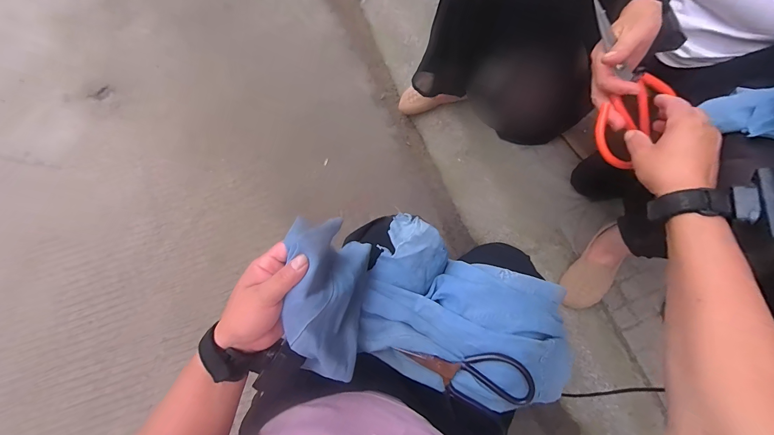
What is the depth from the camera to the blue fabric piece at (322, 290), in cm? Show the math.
Edge pixels: (338, 217), (317, 374)
Physical span parallel to the image plane ≈ 17.7 cm
Span in pixels = √((338 - 317)² + (374 - 217)²) = 158 px
Focal length ≈ 330 px
Distance = focal length · physical span / span in pixels = 330 · 17.7 / 158 = 37.0 cm
